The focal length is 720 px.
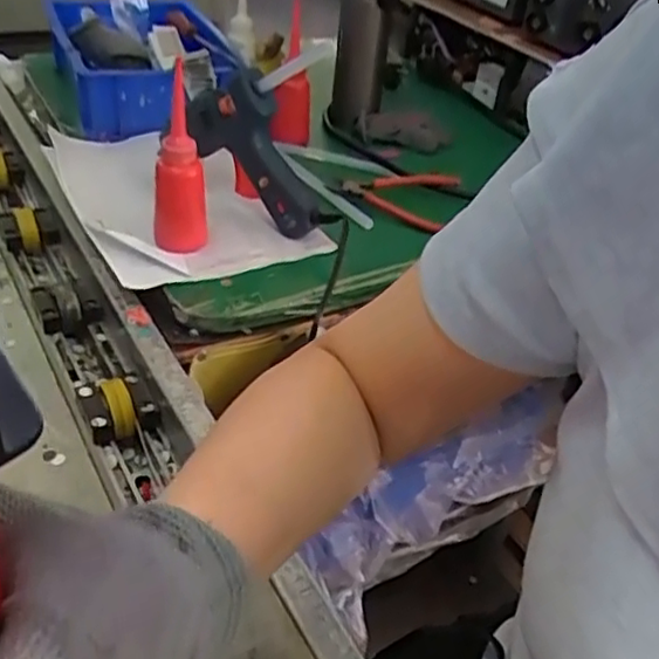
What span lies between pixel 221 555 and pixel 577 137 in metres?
0.167

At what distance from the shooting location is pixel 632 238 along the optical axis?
0.226m

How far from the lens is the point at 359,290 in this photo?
2.175 feet

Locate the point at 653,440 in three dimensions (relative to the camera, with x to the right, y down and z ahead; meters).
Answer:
(0.103, 0.035, 0.227)

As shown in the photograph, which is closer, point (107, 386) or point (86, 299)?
point (107, 386)

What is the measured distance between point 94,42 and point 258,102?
0.446 m

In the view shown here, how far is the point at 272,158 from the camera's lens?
67.5cm

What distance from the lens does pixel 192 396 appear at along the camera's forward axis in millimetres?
543

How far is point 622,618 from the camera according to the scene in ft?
0.791

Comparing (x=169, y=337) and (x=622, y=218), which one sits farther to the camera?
(x=169, y=337)

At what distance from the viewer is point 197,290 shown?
2.067ft

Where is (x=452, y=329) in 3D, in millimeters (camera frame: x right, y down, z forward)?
(51, 0, 295)

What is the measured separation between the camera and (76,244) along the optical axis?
2.405 feet

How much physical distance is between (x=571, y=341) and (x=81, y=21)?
889 millimetres

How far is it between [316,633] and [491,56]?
106.0cm

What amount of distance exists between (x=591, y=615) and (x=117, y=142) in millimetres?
752

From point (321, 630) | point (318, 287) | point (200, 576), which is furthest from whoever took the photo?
point (318, 287)

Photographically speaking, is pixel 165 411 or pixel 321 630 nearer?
pixel 321 630

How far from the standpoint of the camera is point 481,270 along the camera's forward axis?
0.923 ft

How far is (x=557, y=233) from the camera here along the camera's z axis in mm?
235

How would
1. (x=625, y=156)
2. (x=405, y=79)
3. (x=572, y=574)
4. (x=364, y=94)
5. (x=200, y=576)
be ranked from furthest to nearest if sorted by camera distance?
(x=405, y=79)
(x=364, y=94)
(x=572, y=574)
(x=625, y=156)
(x=200, y=576)

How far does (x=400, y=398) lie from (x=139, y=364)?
0.324 m

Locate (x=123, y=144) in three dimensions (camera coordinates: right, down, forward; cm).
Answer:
(-24.1, -21.7, 84.6)
